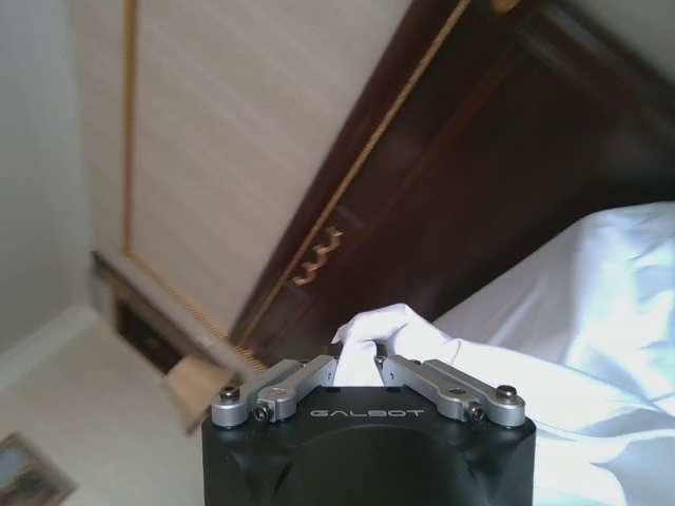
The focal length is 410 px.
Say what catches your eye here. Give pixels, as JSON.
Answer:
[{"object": "white duvet", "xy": [381, 328]}]

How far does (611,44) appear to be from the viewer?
0.65m

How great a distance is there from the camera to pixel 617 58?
2.144 ft
